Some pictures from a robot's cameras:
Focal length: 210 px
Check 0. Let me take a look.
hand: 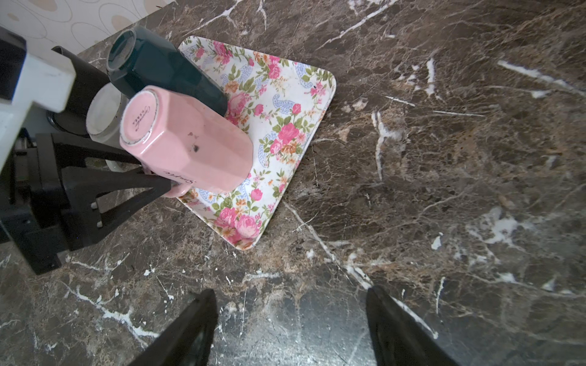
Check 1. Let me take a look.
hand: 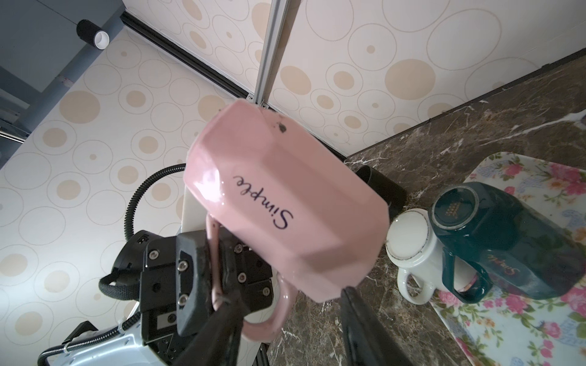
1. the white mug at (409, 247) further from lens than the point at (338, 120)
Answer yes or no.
No
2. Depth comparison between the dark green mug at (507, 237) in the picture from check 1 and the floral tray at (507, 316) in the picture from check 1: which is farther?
floral tray
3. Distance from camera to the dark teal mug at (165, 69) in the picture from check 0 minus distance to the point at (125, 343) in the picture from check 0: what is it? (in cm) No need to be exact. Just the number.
-6
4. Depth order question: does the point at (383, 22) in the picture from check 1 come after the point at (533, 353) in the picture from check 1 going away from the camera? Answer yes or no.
Yes
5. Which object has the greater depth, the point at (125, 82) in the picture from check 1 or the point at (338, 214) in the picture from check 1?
point at (125, 82) in the picture from check 1
